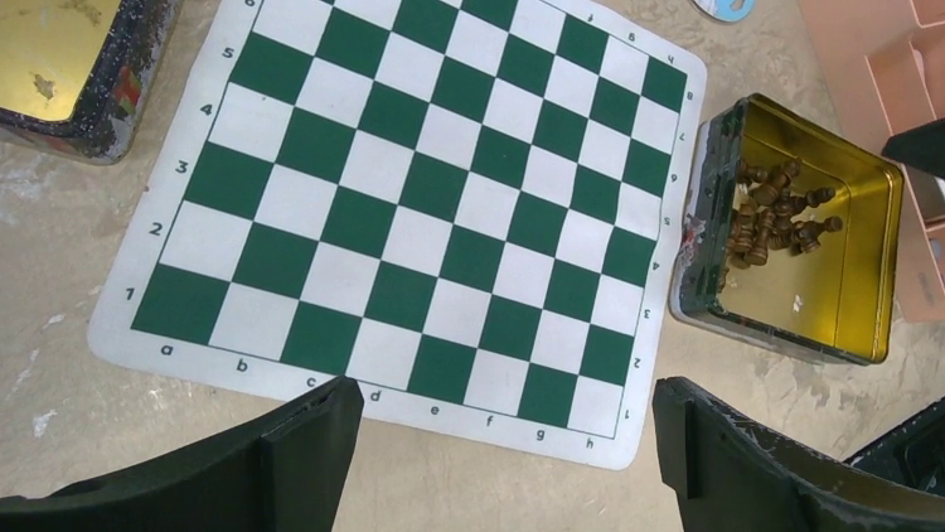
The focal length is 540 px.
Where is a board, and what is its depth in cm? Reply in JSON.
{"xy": [402, 232], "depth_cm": 34.0}
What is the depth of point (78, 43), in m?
0.277
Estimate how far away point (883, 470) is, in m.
0.475
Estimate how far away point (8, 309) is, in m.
0.264
